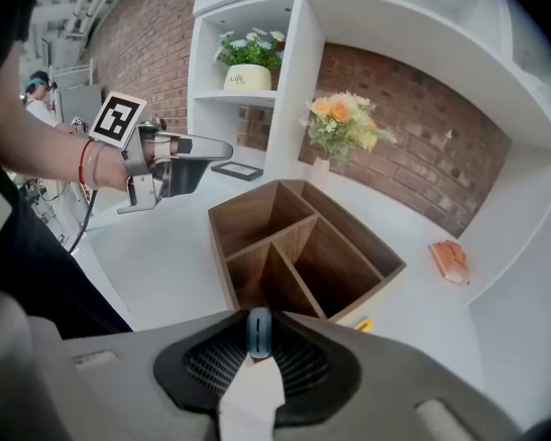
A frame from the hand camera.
1. How far from the camera would you say the point at [358, 162] is? Tell me briefly.
Looks like 0.526 m.
2. What's the camera depth reading for the wooden box near [270, 247]? Answer in a sentence.
The camera is 0.156 m from the wooden box near [270, 247].
3. Relative to the camera, is the point at [396, 291] nearer than the point at [391, 171]?
Yes.
4. is the white bench near [160, 253] behind the point at [125, 293] depth-wise
Yes.
5. Estimate the distance between the camera and the point at [175, 190]. Tell me briefly.
Somewhere near 0.216 m.
6. What depth does the camera see the point at [191, 245] at? Tell me briefly.
Looks like 0.241 m.
7. Where along the depth axis is the point at [138, 244], counting from the camera? Tell me briefly.
Close to 0.215 m.
